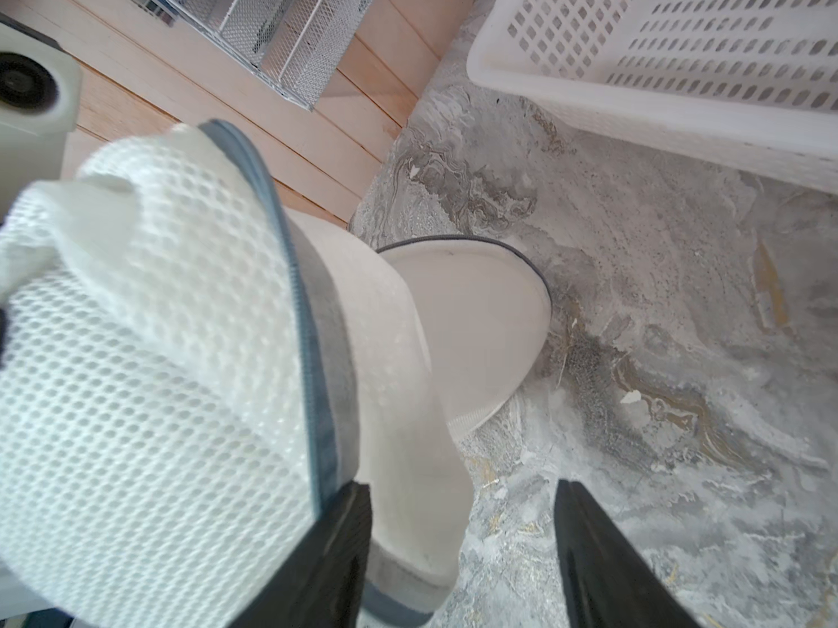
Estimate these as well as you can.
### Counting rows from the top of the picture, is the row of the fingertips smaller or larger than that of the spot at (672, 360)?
Larger.

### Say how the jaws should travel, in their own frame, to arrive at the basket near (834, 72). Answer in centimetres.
21.1 centimetres to the right, 9.3 centimetres up, 18.4 centimetres forward.

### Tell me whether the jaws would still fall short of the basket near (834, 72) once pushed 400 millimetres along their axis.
Nope.

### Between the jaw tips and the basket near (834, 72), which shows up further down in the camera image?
The jaw tips.

